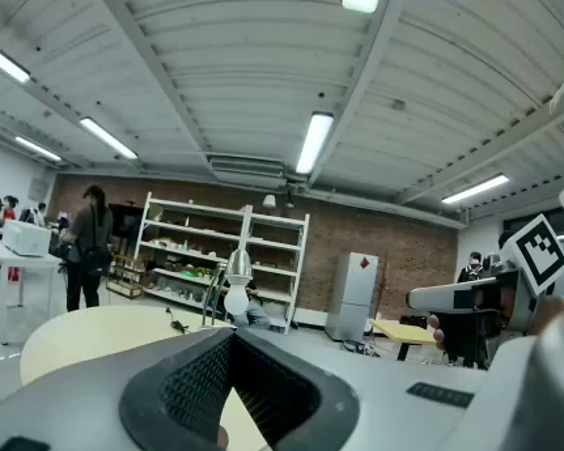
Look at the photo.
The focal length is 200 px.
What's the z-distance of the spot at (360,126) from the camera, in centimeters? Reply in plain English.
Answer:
From the lens, the spot at (360,126) is about 226.6 cm away.
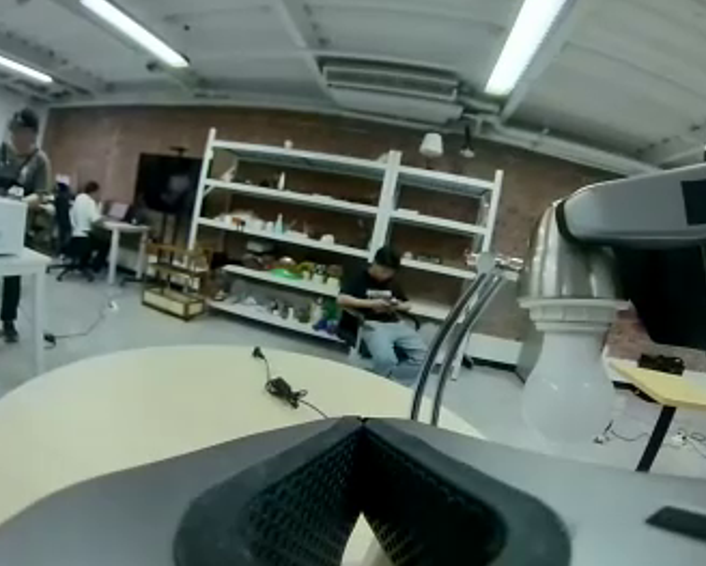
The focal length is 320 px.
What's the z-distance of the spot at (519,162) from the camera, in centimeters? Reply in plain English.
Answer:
From the lens, the spot at (519,162) is about 320.3 cm away.
